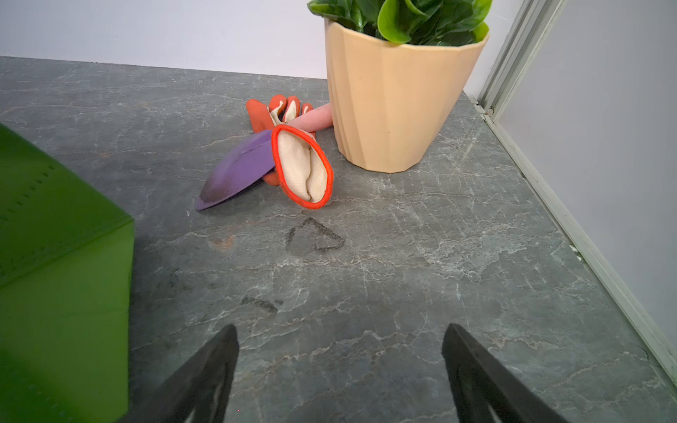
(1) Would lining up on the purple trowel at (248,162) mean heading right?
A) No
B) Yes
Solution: A
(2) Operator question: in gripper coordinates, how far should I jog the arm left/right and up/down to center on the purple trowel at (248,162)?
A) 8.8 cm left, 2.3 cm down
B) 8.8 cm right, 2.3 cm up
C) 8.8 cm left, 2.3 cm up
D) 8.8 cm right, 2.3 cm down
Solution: C
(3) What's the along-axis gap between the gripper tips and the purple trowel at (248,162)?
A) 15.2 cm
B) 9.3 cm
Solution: A
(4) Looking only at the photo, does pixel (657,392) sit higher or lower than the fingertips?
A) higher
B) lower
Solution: B
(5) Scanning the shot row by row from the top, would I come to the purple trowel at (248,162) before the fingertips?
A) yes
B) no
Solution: A
